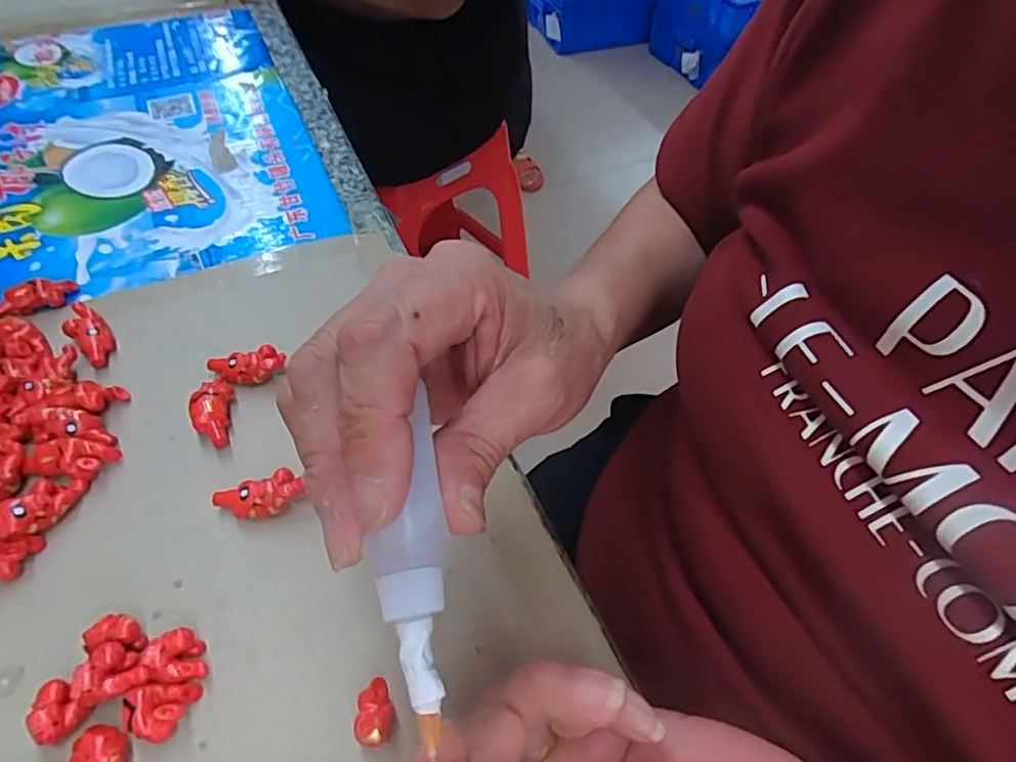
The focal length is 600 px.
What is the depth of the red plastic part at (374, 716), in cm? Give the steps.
Endpoints: (380, 676), (370, 747)
Physical size ≈ 2.6 cm
Size in pixels = √((380 − 370)² + (747 − 676)²) = 72 px
Depth = focal length × physical size / size in pixels = 600 × 2.6 / 72 = 21.7 cm
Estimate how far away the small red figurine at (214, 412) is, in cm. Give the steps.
Endpoints: (220, 378), (212, 445)
Physical size ≈ 3.3 cm
Size in pixels = √((220 − 212)² + (445 − 378)²) = 67 px
Depth = focal length × physical size / size in pixels = 600 × 3.3 / 67 = 29.6 cm
